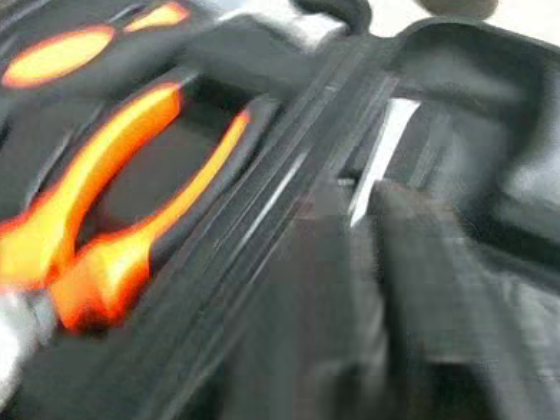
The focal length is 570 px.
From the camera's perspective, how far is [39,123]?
17.0cm

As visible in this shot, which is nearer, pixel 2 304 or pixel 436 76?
pixel 2 304

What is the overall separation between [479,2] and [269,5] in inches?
4.42

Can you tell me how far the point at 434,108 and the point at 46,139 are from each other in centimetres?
12.9

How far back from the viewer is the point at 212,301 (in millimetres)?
135

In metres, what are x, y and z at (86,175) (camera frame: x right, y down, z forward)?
(-0.053, -0.010, 0.157)

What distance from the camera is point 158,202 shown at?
0.157 metres

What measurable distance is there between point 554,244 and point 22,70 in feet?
0.570

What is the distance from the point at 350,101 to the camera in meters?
0.189

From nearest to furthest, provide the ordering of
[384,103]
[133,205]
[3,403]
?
1. [3,403]
2. [133,205]
3. [384,103]

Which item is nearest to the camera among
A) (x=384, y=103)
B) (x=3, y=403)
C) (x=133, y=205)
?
(x=3, y=403)

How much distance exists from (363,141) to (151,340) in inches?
3.62

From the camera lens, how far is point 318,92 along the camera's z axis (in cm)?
19.1

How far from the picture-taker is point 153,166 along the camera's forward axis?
0.166 meters

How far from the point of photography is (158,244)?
145 millimetres

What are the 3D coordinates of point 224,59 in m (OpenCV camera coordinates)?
(-0.019, -0.052, 0.194)

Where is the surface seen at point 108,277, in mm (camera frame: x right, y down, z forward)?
(-40, 16, 137)

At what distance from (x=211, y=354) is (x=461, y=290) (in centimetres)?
7.8

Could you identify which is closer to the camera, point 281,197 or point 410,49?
point 281,197

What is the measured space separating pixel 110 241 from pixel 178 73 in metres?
0.069

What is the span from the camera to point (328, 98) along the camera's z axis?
0.187m

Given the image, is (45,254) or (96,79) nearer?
(45,254)

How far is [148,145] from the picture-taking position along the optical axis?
0.565 feet
